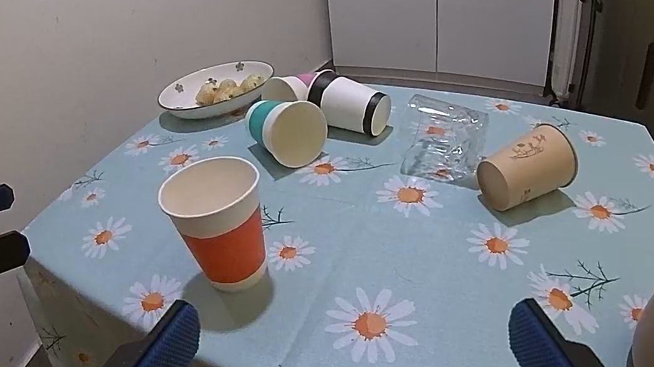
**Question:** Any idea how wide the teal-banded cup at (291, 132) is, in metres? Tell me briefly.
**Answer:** Around 0.090 m, I'd say.

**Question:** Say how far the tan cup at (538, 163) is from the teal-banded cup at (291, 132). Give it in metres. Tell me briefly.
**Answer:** I get 0.256 m.

